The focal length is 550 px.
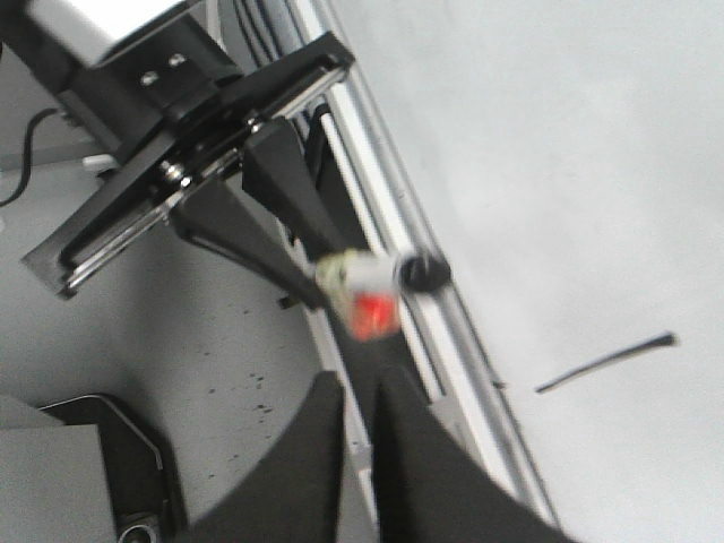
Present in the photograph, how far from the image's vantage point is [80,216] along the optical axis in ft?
0.671

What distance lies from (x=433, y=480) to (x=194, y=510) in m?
1.127

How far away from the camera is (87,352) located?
1.162 metres

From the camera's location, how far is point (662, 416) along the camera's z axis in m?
0.227

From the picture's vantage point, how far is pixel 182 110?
206 millimetres

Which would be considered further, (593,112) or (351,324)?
(593,112)

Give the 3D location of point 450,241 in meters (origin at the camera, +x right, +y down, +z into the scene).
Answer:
(0.055, -0.012, 0.358)

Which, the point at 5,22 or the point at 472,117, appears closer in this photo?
the point at 5,22

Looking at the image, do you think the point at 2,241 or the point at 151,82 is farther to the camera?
the point at 2,241

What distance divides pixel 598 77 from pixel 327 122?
1.189 ft

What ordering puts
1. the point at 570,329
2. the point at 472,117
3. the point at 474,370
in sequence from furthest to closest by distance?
the point at 474,370 > the point at 472,117 > the point at 570,329

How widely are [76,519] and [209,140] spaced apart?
2.280 ft

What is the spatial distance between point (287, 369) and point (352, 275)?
1095 mm

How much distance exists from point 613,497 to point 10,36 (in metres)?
0.327

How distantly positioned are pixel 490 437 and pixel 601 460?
11.6cm

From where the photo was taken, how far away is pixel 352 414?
27.45 inches

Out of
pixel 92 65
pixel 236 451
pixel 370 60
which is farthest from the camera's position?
pixel 236 451

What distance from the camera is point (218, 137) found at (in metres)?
0.226

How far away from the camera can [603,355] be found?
0.251 metres

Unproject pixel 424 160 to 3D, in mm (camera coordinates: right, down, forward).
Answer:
(39, -66, 367)

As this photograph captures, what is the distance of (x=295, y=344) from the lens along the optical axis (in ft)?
4.144

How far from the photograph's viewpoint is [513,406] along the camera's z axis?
1.092 feet

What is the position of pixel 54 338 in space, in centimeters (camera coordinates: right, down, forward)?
(-64.7, 16.4, 116.1)
